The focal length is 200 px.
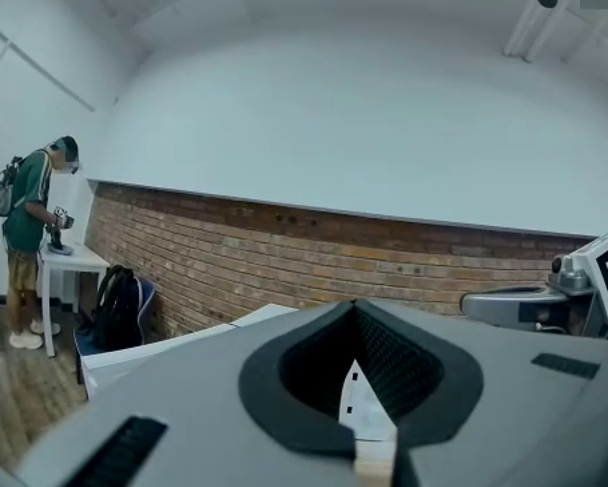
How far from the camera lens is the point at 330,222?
1014mm

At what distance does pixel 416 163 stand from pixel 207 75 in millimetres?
1655

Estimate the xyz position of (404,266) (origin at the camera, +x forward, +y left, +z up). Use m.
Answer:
(0.898, -0.474, -0.126)

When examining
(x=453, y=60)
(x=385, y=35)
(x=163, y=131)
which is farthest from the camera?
(x=163, y=131)

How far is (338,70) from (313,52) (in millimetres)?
281

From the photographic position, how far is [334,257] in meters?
0.99

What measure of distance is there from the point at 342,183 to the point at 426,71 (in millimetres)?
921

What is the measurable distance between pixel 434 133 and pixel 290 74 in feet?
3.13

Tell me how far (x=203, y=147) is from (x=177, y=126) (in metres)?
0.40

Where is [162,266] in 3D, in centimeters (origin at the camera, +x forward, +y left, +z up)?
(128.4, 94.8, -18.1)

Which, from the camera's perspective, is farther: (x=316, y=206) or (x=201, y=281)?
(x=201, y=281)

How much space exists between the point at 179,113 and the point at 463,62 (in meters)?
2.04

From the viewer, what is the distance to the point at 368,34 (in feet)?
2.95

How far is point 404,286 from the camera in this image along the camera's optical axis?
0.89 m

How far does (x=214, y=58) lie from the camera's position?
4.050 ft

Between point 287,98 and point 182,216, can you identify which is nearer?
point 287,98

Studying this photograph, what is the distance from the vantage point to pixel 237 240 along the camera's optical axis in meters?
1.15

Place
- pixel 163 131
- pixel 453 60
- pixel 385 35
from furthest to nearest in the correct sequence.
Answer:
pixel 163 131
pixel 385 35
pixel 453 60

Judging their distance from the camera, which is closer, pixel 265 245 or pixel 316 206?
pixel 316 206

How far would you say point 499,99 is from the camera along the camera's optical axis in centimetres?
64.7

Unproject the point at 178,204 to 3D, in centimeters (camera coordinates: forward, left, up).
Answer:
(130.2, 86.5, 23.8)

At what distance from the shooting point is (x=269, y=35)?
1119 mm

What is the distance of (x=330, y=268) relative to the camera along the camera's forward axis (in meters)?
0.99
